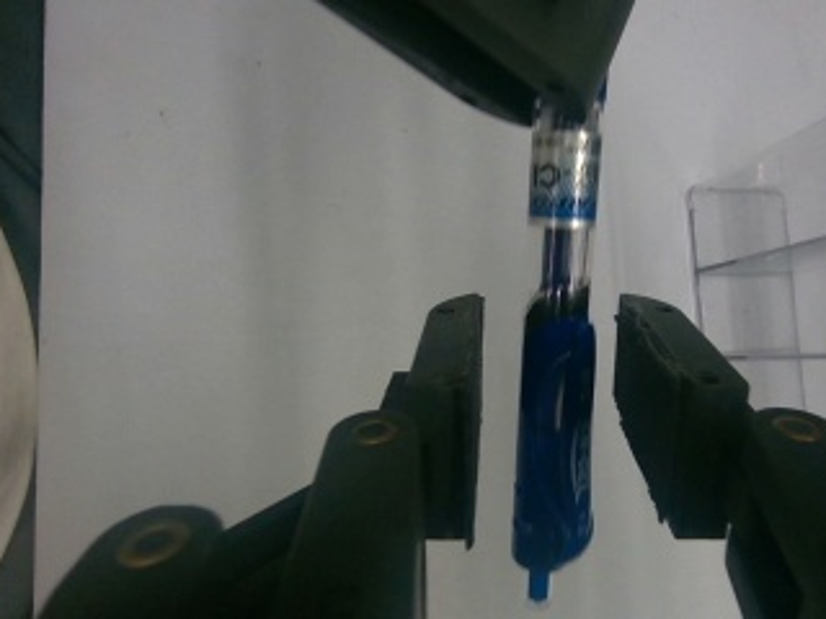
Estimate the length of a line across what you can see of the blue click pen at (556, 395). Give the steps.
Actual size ≈ 8.0 cm
Endpoints: (552, 569), (563, 115)
Apparent size = √((563 - 552)² + (569 - 115)²) = 454 px
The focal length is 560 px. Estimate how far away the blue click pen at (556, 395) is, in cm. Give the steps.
Depth = focal length × actual size / apparent size = 560 × 8.0 / 454 = 9.9 cm
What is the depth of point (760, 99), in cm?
28.8
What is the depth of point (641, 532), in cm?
24.8
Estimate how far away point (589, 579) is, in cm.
24.0
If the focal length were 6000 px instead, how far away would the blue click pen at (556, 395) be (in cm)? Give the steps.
Depth = focal length × actual size / apparent size = 6000 × 8.0 / 454 = 105.7 cm
